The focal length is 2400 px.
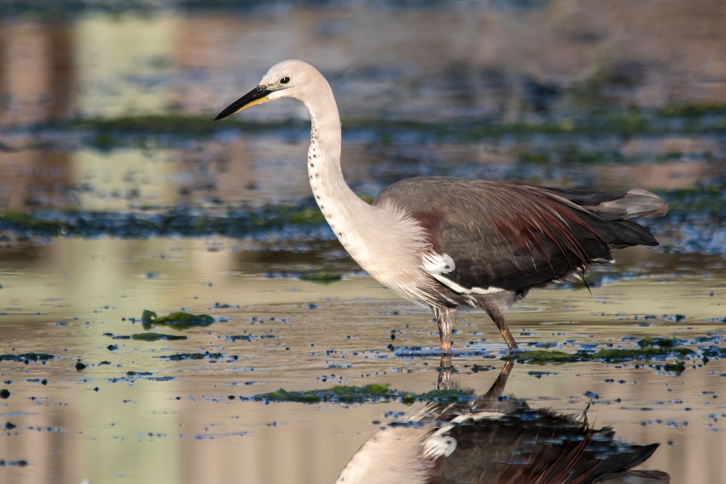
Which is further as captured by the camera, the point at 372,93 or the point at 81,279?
the point at 372,93

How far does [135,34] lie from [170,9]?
8.81 metres

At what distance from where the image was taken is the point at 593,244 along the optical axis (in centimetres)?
1572

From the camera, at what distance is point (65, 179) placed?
28.8 metres

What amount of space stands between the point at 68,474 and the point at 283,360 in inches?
154

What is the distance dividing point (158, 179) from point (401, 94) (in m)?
13.4

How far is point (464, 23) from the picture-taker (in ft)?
201

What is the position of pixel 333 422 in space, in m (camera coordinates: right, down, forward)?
(-0.15, 0.93, 12.44)

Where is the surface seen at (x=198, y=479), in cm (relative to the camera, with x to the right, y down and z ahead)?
(-76, 109, 1105)

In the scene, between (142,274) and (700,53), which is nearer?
(142,274)

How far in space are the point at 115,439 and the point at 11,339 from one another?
4249 millimetres

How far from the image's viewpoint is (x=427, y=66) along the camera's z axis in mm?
48250

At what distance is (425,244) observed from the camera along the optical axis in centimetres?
1512

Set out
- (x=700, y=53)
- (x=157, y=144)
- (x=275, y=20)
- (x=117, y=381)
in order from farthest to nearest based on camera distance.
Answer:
(x=275, y=20) > (x=700, y=53) > (x=157, y=144) > (x=117, y=381)

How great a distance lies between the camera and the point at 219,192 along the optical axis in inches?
1067

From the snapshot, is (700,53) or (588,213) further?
(700,53)

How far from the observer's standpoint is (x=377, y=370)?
14.4m

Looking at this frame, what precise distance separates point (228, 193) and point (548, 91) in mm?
15747

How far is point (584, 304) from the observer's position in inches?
712

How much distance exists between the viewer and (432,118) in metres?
36.8

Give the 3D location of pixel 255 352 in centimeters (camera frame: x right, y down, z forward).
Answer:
(-69, 71, 1537)

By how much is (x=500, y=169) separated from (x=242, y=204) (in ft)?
13.5

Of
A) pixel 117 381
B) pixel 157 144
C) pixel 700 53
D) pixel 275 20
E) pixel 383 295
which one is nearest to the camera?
pixel 117 381
